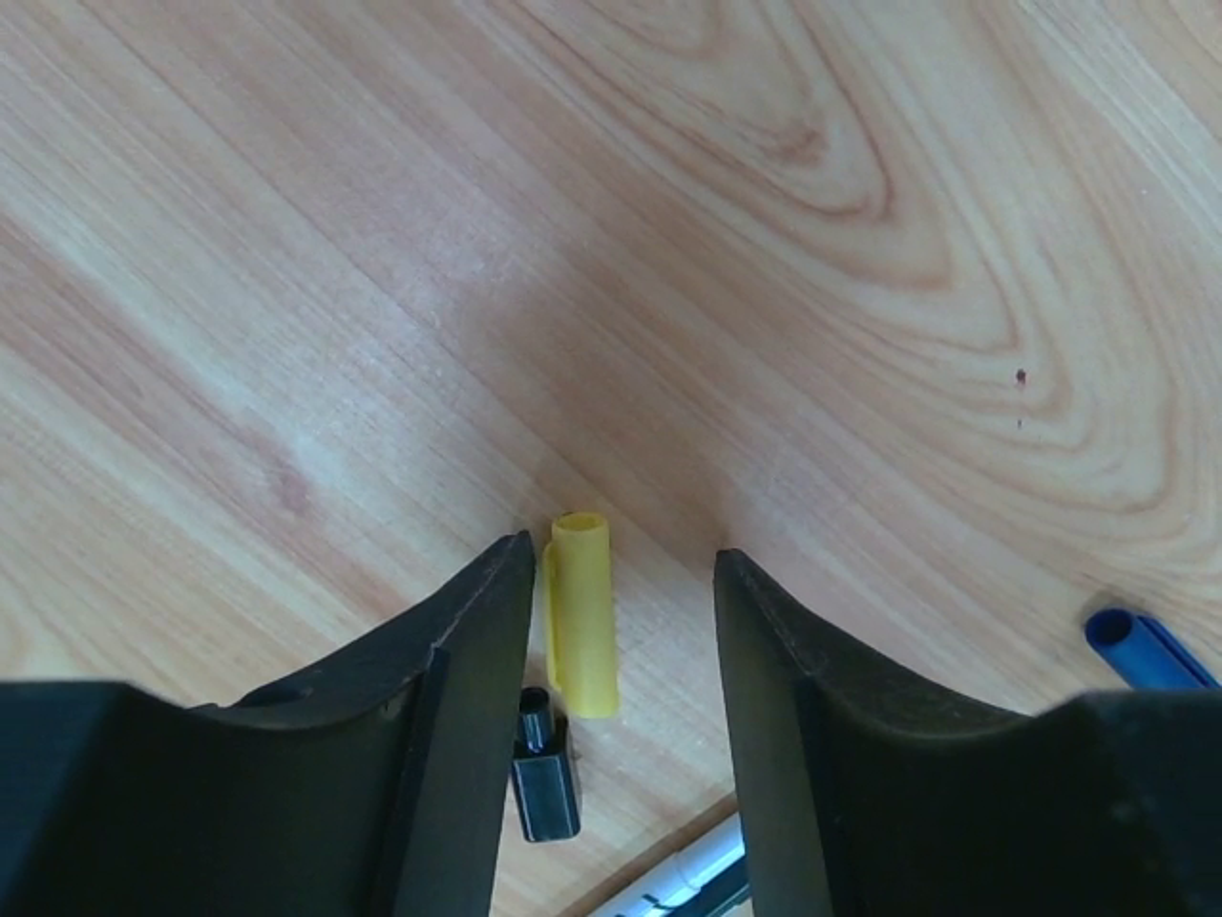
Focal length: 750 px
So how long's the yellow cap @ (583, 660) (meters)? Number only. 0.043
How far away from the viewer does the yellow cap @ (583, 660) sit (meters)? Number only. 0.150
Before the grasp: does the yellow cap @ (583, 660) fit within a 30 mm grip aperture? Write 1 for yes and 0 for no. 1
